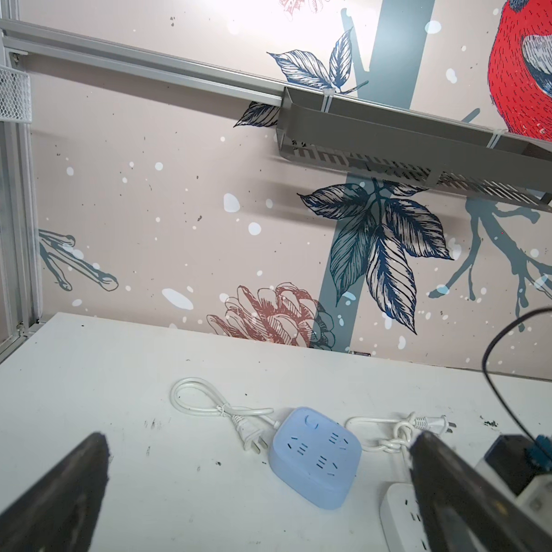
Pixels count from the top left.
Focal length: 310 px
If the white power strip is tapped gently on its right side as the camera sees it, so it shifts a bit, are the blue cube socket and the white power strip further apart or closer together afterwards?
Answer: closer together
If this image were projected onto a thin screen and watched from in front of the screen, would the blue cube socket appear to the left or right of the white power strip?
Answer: left
